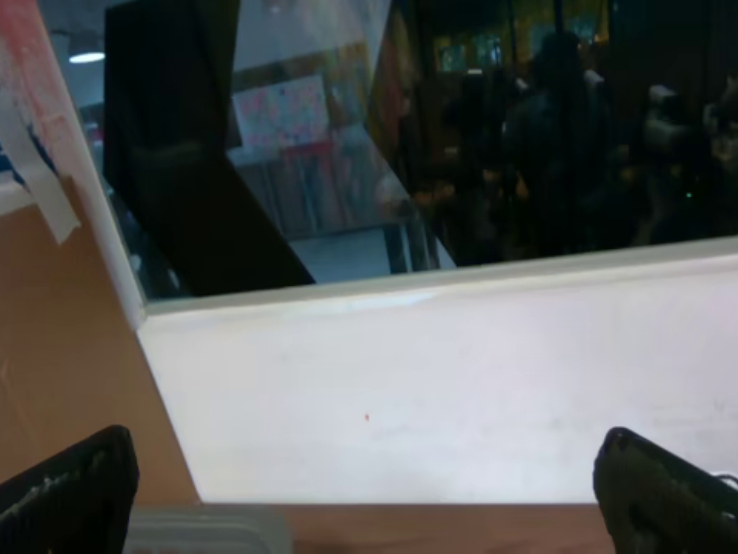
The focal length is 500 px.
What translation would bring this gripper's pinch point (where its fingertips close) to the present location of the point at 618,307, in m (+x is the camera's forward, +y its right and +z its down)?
(0.544, 0.321, 0.005)

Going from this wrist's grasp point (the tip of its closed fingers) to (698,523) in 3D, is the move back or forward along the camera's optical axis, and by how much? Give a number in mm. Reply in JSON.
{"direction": "back", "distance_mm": 27}

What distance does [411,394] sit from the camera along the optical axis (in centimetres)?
74.1

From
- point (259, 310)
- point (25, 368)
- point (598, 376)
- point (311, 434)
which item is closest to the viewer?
point (25, 368)

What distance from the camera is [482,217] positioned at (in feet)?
2.382

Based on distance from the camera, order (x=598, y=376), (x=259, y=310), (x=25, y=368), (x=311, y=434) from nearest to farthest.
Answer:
(x=25, y=368) → (x=598, y=376) → (x=259, y=310) → (x=311, y=434)

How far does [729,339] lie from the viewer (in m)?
0.625

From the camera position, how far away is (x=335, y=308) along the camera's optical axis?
28.36 inches

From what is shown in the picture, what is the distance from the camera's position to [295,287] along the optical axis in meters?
0.790

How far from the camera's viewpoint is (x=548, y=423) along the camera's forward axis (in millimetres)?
713

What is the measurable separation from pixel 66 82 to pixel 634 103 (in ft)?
2.594

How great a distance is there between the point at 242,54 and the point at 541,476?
2.477 ft

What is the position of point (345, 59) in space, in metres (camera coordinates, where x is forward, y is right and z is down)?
(0.688, -0.033, -0.300)

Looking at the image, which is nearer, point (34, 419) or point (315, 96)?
point (34, 419)

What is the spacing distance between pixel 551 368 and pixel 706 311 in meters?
0.199

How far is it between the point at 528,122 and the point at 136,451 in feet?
2.473

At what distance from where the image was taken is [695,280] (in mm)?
610

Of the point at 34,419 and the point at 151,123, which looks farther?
the point at 151,123

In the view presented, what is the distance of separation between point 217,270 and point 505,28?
558 millimetres

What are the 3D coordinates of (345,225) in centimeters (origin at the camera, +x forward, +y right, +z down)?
(76.4, -3.7, -7.8)

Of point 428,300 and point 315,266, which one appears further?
point 315,266

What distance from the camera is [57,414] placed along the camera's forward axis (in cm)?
63.6

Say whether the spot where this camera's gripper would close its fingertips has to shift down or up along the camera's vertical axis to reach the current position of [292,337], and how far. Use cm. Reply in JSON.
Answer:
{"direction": "down", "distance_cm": 5.7}

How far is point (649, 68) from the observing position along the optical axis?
24.85 inches

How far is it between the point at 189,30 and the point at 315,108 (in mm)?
213

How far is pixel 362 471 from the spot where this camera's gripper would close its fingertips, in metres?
0.765

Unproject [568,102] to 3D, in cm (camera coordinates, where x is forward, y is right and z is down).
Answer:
(65.9, 26.2, -23.0)
